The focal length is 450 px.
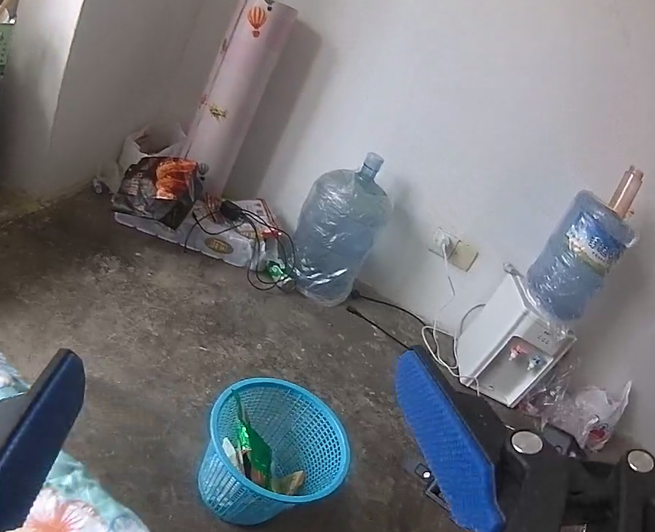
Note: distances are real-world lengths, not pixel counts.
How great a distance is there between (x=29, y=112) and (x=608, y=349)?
2.200 meters

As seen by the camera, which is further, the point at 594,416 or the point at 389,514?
the point at 594,416

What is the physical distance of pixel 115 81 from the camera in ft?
3.960

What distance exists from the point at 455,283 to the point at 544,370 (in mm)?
469

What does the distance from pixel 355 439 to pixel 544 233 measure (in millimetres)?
981

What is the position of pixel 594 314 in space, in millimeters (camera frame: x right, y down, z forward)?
(1033, 197, 1482)

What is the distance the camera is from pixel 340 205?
134.9cm

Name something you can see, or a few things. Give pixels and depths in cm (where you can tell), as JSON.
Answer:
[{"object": "white water dispenser", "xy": [520, 349]}, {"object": "water jug", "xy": [338, 233]}, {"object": "grey concrete floor", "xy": [167, 327], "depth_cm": 107.3}, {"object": "blue mesh basket", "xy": [306, 480]}, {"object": "green snack bag", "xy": [251, 447], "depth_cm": 73.8}]

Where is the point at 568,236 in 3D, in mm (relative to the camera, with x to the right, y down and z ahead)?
(781, -78, 1283)

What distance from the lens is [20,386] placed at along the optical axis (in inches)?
11.19

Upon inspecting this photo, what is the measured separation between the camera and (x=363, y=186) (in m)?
1.378

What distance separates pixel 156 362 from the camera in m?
0.969

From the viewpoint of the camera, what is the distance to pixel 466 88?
135.3 centimetres

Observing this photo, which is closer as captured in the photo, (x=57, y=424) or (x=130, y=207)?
(x=57, y=424)

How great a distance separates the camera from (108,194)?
1386mm

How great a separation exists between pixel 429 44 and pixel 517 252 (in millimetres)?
782

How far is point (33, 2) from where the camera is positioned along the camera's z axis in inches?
35.09

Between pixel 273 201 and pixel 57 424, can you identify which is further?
pixel 273 201
